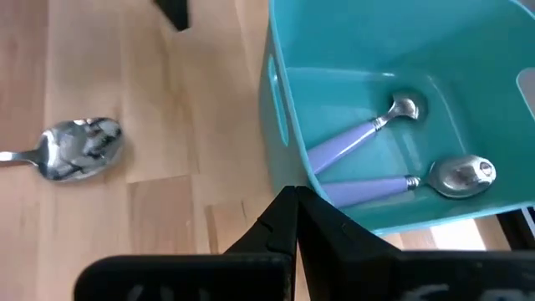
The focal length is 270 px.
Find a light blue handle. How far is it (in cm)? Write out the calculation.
Position in the image: (348, 193)
Endpoints: (364, 181), (366, 201)
Size in the image = √((366 − 364)² + (201 − 181)²) = 20 px
Real size ≈ 1.4 cm
Depth = focal length × real size ÷ size in the image = 270 × 1.4 ÷ 20 = 18.9 cm
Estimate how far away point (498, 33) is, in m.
0.199
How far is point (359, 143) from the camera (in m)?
0.206
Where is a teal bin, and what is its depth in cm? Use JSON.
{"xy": [354, 48], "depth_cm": 21.2}
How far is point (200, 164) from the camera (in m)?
0.179
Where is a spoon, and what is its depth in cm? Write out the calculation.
Position in the image: (78, 149)
Endpoints: (58, 122), (65, 181)
Size in the image = √((65 − 58)² + (181 − 122)²) = 59 px
Real size ≈ 3.6 cm
Depth = focal length × real size ÷ size in the image = 270 × 3.6 ÷ 59 = 16.5 cm
